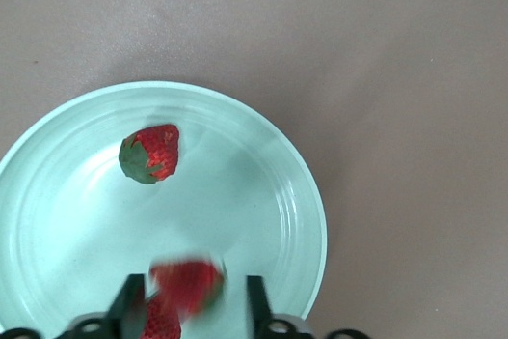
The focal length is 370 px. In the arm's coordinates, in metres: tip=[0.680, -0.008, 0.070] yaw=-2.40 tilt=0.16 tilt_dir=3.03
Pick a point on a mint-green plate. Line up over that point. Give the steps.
Mint-green plate: pixel (67, 226)
Spot straight below the gripper: (191, 253)
Gap right in the picture ≈ -0.073 m
Gap up in the picture ≈ 0.008 m
Picture right, in the arm's axes = (cos(yaw), sin(yaw)) = (cos(-2.40), sin(-2.40)) = (-0.737, -0.675)
Picture up, in the arm's axes = (-sin(yaw), cos(yaw)) = (0.675, -0.737)
Move = gap right * picture right + gap up * picture up = -0.073 * (-0.737, -0.675) + 0.008 * (0.675, -0.737) = (0.059, 0.043) m
New position = tip + move = (0.680, -0.008) + (0.059, 0.043) = (0.739, 0.035) m
Length of the move = sqrt(0.059^2 + 0.043^2) = 0.073 m
Lined up already (within 0.02 m)? 0.073 >= 0.02, so no
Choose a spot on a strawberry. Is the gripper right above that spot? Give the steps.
Strawberry: pixel (149, 152)
Spot straight below the gripper: (191, 253)
Gap right in the picture ≈ -0.020 m
Gap up in the picture ≈ 0.056 m
Picture right, in the arm's axes = (cos(yaw), sin(yaw)) = (cos(-2.40), sin(-2.40)) = (-0.737, -0.675)
Picture up, in the arm's axes = (-sin(yaw), cos(yaw)) = (0.675, -0.737)
Move = gap right * picture right + gap up * picture up = -0.020 * (-0.737, -0.675) + 0.056 * (0.675, -0.737) = (0.053, -0.028) m
New position = tip + move = (0.680, -0.008) + (0.053, -0.028) = (0.733, -0.036) m
Length of the move = sqrt(0.053^2 + (-0.028)^2) = 0.060 m
Lined up (within 0.02 m)? 0.060 >= 0.02, so no
